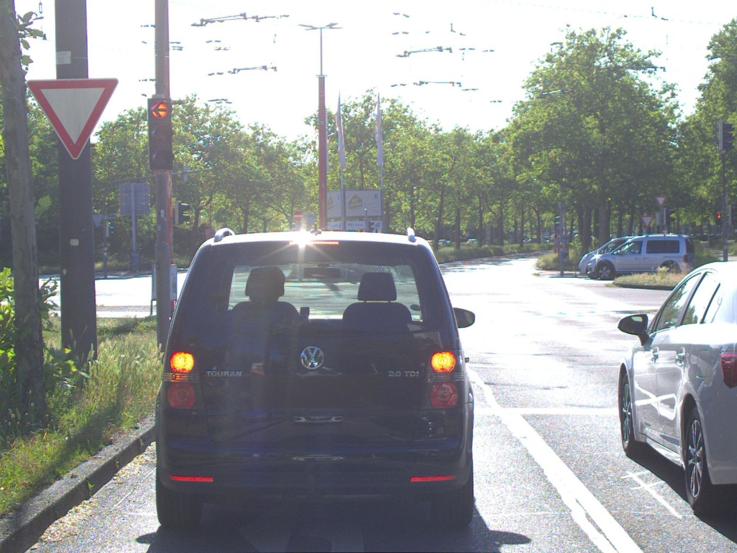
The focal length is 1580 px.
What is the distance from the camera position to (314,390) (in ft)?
26.5

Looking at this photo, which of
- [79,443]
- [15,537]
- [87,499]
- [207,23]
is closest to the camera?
[15,537]

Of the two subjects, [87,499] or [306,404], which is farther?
[87,499]

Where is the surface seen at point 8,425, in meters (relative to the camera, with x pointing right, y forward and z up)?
(-2.51, 10.98, -1.03)

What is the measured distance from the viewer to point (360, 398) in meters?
8.03

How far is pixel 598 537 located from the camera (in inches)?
334

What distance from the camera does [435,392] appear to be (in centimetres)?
804

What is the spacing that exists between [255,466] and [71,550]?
1044 mm

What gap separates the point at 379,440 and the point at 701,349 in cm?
228

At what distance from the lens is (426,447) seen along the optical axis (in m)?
7.97

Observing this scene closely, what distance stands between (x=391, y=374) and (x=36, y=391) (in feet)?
16.7

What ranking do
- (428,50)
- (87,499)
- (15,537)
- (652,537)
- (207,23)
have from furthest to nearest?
(428,50)
(207,23)
(87,499)
(652,537)
(15,537)

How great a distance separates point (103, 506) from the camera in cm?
937

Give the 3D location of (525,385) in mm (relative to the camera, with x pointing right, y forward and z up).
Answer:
(1790, 18049, -1240)

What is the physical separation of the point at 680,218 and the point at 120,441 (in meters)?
65.6

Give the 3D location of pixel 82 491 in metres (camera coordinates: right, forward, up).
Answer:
(-1.68, 9.26, -1.25)

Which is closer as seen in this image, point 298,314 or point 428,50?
point 298,314

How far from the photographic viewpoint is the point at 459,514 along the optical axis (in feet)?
27.7

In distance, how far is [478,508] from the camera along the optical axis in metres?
8.40

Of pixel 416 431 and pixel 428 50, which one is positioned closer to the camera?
pixel 416 431

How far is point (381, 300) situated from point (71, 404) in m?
4.68

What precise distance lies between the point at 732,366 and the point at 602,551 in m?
1.29

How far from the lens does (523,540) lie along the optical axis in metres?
8.37
